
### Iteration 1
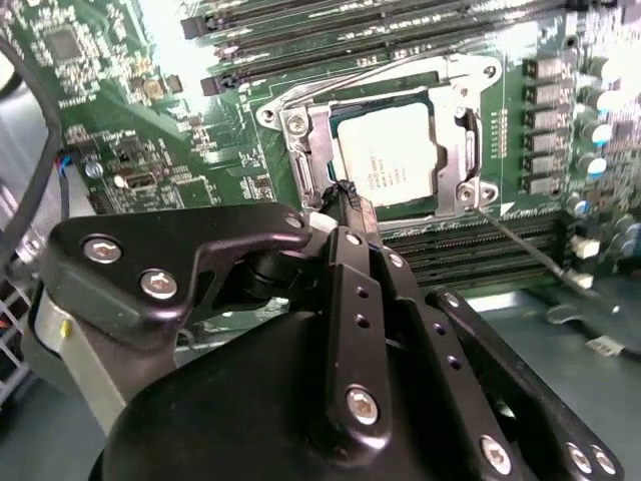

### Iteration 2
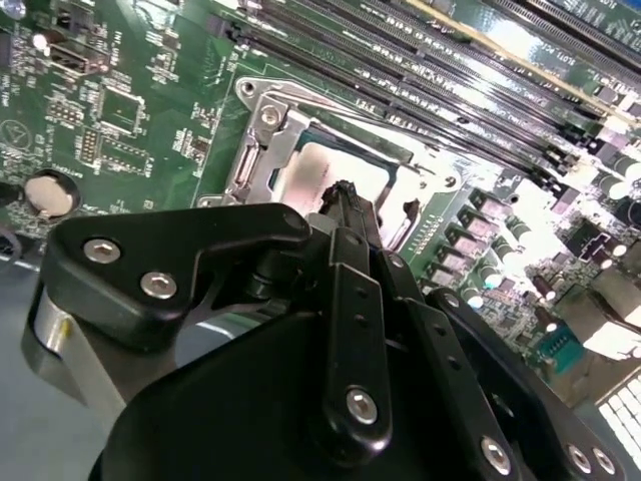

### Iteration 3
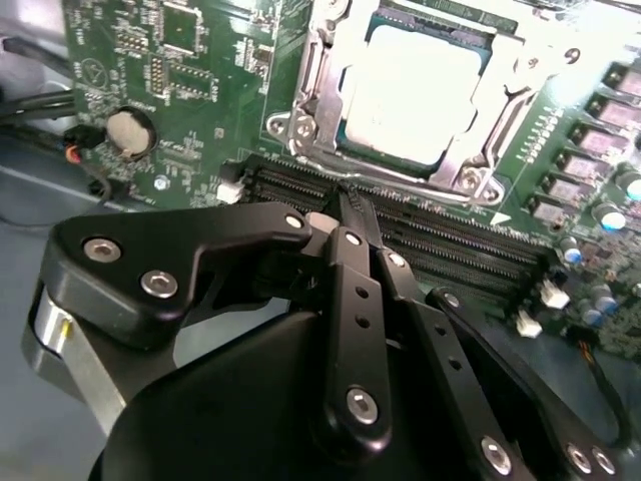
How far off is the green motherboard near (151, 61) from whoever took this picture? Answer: The camera is 0.165 m from the green motherboard near (151, 61).
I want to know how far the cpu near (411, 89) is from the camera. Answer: 0.143 m.
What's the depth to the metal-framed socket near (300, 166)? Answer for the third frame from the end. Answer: Around 0.179 m.
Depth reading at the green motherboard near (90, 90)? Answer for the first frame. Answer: Roughly 0.169 m.
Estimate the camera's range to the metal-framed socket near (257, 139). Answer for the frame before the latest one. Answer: Maybe 0.163 m.
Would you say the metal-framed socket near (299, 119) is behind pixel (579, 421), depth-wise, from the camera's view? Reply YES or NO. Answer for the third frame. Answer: YES.
